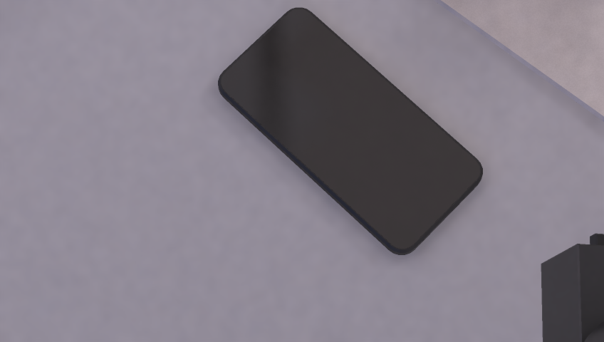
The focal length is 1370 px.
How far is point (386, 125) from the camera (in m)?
0.81
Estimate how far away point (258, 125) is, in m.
0.81
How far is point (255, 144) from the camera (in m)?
0.81
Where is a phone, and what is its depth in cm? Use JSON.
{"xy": [350, 130], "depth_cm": 80.4}
